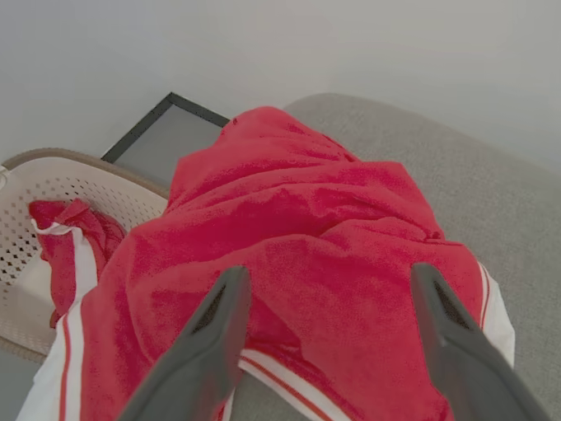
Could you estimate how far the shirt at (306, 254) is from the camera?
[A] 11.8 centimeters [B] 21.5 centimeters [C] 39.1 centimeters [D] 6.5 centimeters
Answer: B
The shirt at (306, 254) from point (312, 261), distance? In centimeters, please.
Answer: 0.5 centimeters
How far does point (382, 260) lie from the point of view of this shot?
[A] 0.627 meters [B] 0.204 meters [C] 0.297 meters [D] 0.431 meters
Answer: B
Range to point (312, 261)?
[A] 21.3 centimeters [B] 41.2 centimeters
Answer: A
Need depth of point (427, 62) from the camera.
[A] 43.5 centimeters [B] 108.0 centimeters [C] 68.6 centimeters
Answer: A
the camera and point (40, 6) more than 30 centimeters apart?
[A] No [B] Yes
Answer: B
